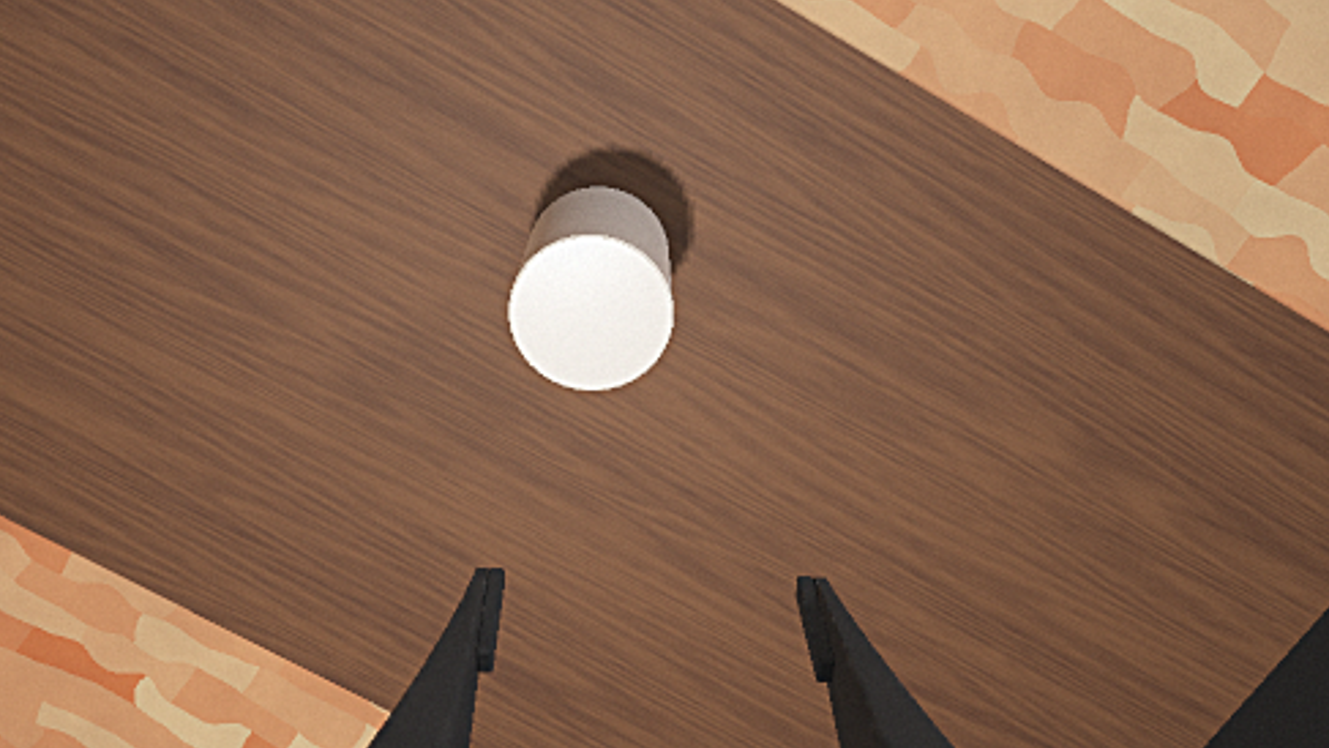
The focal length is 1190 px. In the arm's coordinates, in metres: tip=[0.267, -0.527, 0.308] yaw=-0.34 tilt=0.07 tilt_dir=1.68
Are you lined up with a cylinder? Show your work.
Cylinder: pixel (593, 290)
Spot straight below the gripper: (644, 170)
Offset right in the image ≈ -0.018 m
Offset up in the image ≈ -0.028 m
Image right, in the arm's axes = (cos(yaw), sin(yaw)) = (cos(-0.34), sin(-0.34)) = (0.943, -0.333)
Image up, in the arm's axes = (-sin(yaw), cos(yaw)) = (0.333, 0.943)
Move = offset right · image right + offset up · image up = -0.018 · (0.943, -0.333) + (-0.028) · (0.333, 0.943) = (-0.026, -0.020) m
New position = tip + move = (0.267, -0.527) + (-0.026, -0.020) = (0.241, -0.547) m
Length of the move = √((-0.026)² + (-0.020)²) = 0.033 m
Lined up (within 0.02 m)? 0.033 ≥ 0.02, so no
